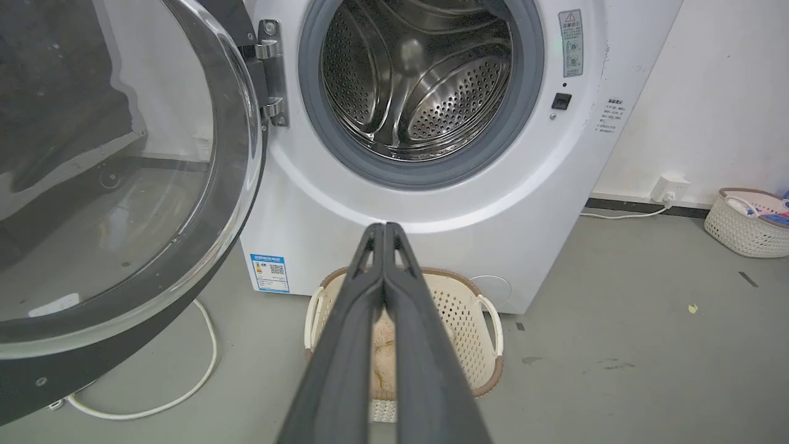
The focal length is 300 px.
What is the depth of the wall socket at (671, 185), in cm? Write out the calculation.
Actual size ≈ 11.5 cm
Edges: (662, 203), (678, 174)
Size in pixels = √((678 − 662)² + (203 − 174)²) = 33 px
Distance = focal length × actual size / size in pixels = 300 × 11.5 / 33 = 104.5 cm
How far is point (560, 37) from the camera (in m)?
0.377
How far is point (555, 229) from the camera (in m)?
0.524
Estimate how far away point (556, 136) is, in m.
0.449
